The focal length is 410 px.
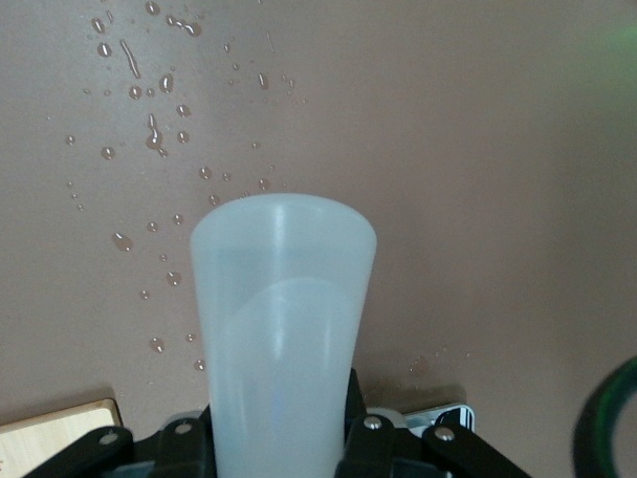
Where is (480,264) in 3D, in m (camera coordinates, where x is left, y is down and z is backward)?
(-0.174, 0.028, -0.433)

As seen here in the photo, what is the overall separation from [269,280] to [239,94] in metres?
0.256

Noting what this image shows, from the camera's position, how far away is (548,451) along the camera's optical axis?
0.513m

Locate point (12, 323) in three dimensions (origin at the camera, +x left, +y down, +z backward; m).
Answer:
(0.248, 0.068, -0.325)

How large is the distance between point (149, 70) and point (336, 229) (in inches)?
10.52

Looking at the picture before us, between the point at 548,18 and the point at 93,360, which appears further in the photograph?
the point at 548,18

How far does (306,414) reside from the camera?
113 millimetres

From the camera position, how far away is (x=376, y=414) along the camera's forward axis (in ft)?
0.397

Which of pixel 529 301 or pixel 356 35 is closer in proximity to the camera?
pixel 356 35

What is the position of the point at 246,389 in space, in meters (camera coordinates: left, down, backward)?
(0.021, 0.044, -0.118)

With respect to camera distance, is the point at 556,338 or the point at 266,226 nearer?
the point at 266,226

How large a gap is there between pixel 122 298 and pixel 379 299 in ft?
0.782

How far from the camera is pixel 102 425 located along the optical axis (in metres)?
0.342

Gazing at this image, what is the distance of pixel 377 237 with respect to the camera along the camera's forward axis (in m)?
0.395

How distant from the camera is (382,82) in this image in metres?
0.369

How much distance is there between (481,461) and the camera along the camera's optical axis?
0.097 metres

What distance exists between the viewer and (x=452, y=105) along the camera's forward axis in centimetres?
39.0

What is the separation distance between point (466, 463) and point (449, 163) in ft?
1.131

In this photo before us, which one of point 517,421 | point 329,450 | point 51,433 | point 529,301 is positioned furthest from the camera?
point 517,421

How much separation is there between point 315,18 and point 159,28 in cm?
12.7

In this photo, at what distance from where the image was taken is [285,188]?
0.362 metres

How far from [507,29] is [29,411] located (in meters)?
0.555

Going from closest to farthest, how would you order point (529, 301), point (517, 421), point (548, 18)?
point (548, 18) → point (529, 301) → point (517, 421)
